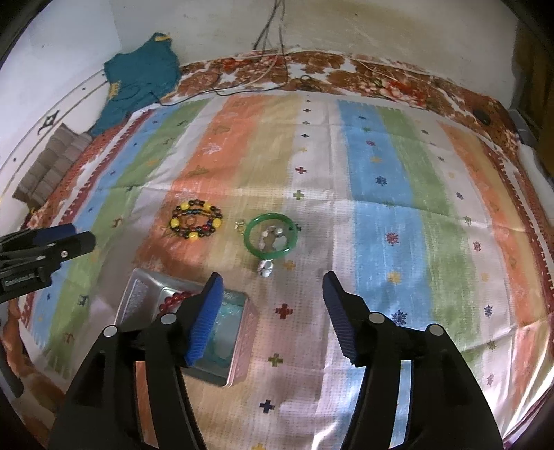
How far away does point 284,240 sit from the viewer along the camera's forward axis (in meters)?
0.282

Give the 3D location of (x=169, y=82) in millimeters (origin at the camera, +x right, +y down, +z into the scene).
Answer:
(-449, -603, 662)

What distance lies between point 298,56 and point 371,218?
777 millimetres

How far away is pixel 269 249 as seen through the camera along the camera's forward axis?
28.0 cm

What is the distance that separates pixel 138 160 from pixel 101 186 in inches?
4.72

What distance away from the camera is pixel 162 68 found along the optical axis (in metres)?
0.667

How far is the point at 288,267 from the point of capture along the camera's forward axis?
0.264 m

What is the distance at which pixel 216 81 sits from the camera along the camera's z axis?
25.70 inches

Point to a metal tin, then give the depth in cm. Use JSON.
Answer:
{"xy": [242, 346], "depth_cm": 16.8}

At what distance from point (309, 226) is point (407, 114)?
1.709 ft

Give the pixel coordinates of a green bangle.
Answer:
(272,235)

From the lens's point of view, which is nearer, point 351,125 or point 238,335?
point 238,335

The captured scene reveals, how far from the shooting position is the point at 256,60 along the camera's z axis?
70.3 centimetres

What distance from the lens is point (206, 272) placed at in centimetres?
26.7

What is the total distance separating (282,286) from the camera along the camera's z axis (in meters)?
0.252

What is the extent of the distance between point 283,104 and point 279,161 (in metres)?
0.243

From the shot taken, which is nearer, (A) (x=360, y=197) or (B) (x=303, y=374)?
(B) (x=303, y=374)

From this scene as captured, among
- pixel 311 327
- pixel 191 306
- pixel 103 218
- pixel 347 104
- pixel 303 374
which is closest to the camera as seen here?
pixel 191 306

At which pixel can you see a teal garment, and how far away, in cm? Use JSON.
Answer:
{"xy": [139, 80], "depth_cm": 62.1}

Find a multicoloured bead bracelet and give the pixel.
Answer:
(196, 222)

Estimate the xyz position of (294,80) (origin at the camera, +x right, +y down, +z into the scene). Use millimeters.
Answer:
(63, -495, 601)

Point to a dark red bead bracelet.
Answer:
(173, 299)
